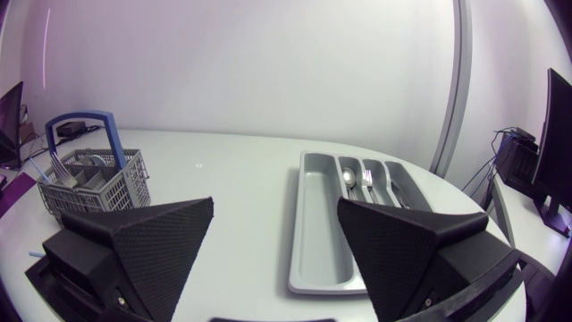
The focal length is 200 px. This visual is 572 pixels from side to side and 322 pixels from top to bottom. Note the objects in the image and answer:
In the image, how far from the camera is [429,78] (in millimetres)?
638

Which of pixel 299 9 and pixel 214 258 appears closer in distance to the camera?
pixel 214 258

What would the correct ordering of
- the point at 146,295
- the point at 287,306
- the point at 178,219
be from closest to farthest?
the point at 146,295, the point at 178,219, the point at 287,306

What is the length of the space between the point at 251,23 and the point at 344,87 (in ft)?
1.336

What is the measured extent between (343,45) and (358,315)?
750 mm

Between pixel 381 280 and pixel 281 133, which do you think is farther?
pixel 281 133

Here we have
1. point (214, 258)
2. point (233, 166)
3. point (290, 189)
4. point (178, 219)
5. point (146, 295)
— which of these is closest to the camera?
point (146, 295)

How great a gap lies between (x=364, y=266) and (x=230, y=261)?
250mm

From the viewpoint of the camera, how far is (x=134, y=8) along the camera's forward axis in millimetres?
556

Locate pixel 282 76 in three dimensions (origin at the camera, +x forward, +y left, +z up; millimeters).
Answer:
(690, -18, 264)

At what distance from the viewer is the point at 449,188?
1.521 ft

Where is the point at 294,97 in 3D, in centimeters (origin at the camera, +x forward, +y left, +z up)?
(71.9, -6.0, 19.4)

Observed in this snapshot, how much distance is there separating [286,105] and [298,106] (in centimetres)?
4.6

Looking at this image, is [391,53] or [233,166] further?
[391,53]

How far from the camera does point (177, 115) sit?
2.506 feet

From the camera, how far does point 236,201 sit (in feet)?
1.324

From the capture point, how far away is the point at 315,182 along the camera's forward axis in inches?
19.23

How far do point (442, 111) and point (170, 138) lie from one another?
1171 millimetres

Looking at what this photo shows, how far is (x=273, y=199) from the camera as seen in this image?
421 millimetres

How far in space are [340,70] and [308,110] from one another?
7.61 inches

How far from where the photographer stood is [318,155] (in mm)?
517

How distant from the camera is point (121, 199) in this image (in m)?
0.246

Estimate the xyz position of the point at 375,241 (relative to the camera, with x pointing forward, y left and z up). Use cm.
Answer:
(6.6, -3.7, -3.4)
